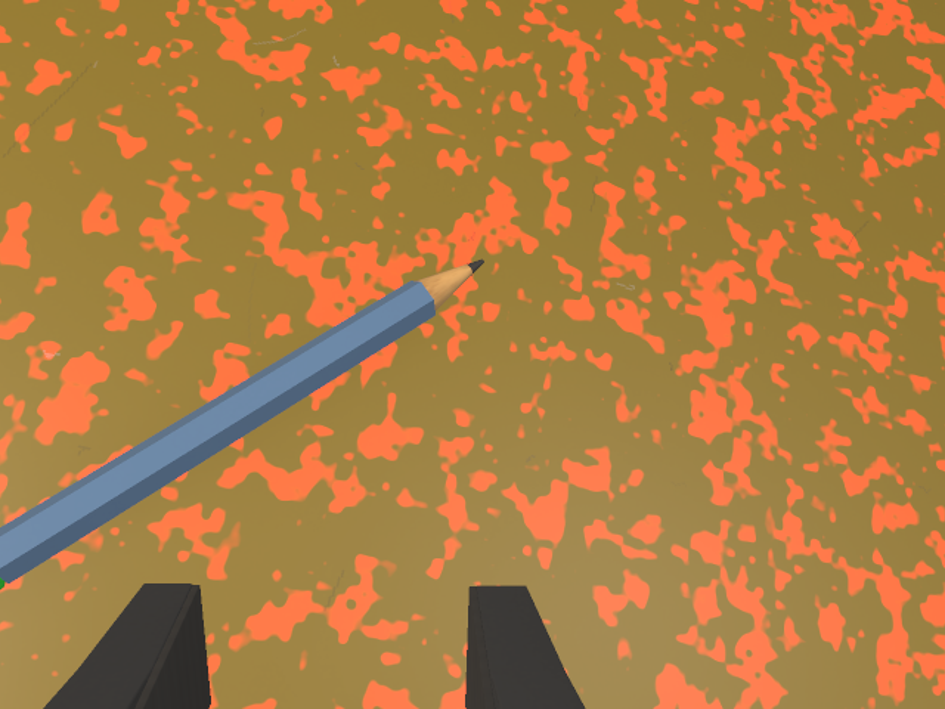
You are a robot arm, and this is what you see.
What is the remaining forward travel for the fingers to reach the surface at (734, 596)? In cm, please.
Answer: 3 cm
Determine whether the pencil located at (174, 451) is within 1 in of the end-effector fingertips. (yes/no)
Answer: no
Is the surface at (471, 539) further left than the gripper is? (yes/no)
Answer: no
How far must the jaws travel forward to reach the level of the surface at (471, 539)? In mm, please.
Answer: 26 mm
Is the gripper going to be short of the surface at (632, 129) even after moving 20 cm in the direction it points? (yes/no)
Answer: no
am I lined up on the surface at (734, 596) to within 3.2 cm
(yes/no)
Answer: no
